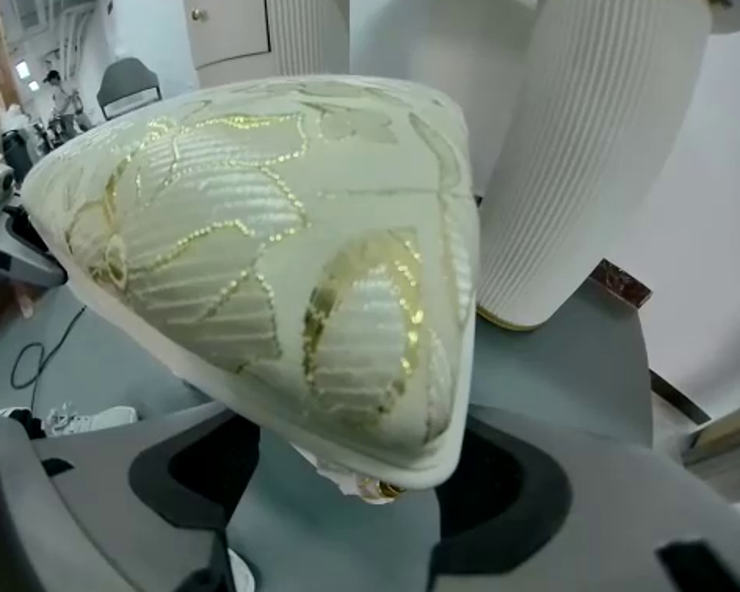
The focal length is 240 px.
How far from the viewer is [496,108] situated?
1.829 ft

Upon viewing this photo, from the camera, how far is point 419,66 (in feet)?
1.837

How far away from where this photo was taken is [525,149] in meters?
0.330

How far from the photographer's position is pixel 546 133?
0.919 feet
